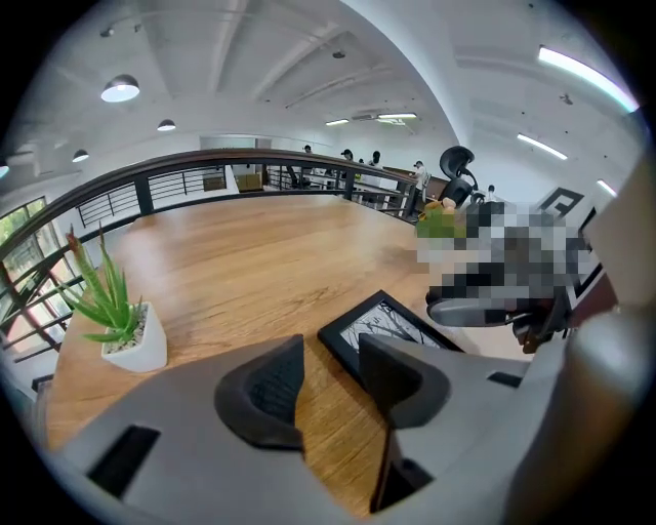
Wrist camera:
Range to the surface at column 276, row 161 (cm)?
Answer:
71.7 centimeters
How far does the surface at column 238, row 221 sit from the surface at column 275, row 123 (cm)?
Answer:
610.1 centimeters
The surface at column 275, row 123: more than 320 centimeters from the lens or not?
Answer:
yes
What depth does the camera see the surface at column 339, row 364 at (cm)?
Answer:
13.0 centimeters
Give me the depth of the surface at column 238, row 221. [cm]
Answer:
38.4 centimeters
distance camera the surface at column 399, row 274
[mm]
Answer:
273 millimeters
